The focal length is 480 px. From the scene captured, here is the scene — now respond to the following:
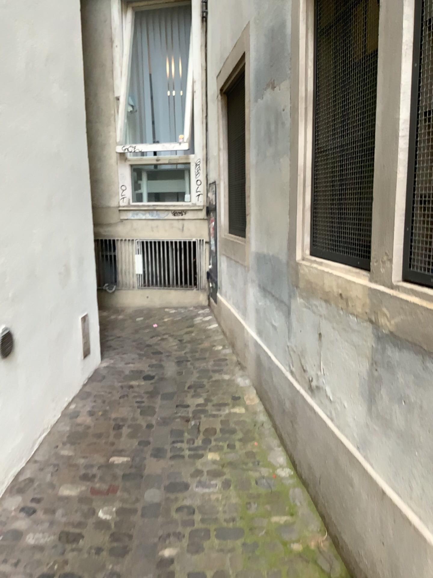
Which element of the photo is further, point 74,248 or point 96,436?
point 74,248

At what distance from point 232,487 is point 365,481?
2.81 feet

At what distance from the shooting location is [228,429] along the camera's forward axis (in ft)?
9.30

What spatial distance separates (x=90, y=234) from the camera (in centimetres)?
382

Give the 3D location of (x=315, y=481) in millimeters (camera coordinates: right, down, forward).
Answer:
(439, 868, 2125)

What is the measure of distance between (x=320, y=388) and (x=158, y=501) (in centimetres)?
90

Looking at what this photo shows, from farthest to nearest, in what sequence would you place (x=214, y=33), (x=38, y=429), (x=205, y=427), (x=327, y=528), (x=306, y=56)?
(x=214, y=33)
(x=205, y=427)
(x=38, y=429)
(x=306, y=56)
(x=327, y=528)

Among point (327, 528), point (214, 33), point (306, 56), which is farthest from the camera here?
point (214, 33)

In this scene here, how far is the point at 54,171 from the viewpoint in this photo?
9.66 ft

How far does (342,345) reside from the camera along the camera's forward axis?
180 cm

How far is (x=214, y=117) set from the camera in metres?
4.52

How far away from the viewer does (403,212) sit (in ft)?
4.78

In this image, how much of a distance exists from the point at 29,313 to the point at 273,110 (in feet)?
5.65

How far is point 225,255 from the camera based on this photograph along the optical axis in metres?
4.40

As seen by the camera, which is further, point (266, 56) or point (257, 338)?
point (257, 338)

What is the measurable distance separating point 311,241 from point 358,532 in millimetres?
1266

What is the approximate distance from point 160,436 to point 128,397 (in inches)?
21.8

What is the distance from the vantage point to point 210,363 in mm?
3846

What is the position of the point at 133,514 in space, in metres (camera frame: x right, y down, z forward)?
(-0.36, 1.02, 2.13)

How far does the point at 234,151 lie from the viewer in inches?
165

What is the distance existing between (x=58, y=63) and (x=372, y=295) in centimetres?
253

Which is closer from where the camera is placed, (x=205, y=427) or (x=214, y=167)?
(x=205, y=427)

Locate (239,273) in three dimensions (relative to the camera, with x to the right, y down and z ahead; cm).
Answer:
(19, -8, 390)
